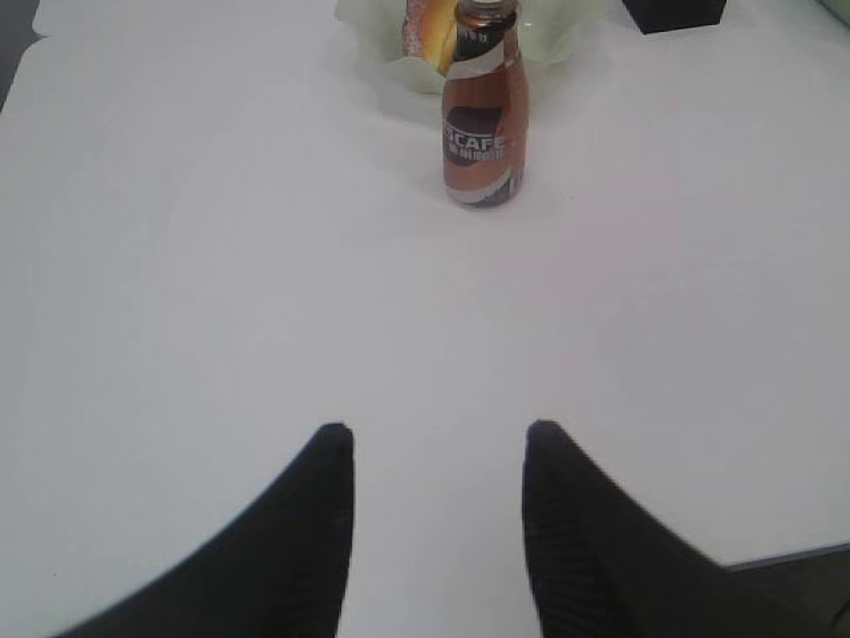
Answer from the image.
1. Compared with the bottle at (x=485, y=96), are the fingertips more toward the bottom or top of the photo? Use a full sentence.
The fingertips are closer to the bottom edge than the bottle at (x=485, y=96).
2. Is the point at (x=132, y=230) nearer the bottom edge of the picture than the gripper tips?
No.
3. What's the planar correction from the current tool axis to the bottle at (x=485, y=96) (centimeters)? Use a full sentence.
The sideways and vertical offset from the gripper's axis to the bottle at (x=485, y=96) is 3.2 centimeters to the right and 4.4 centimeters up.
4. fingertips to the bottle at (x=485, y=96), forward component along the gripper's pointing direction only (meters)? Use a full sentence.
The forward offset of the bottle at (x=485, y=96) from the gripper's fingertips along the gripper's axis is 0.314 meters.
